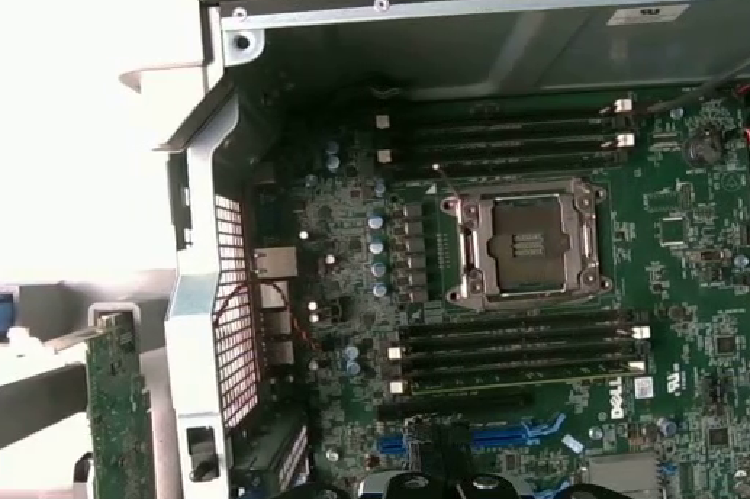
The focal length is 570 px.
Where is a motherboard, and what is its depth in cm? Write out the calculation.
Position in the image: (521, 269)
Endpoints: (496, 100), (513, 475)
Apparent span = √((513 − 496)² + (475 − 100)²) = 375 px
Real span ≈ 23.2 cm
Depth = focal length × real span ÷ apparent span = 570 × 23.2 ÷ 375 = 35.3 cm
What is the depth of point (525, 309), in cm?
35.2
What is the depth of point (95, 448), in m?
0.288
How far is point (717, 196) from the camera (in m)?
0.353
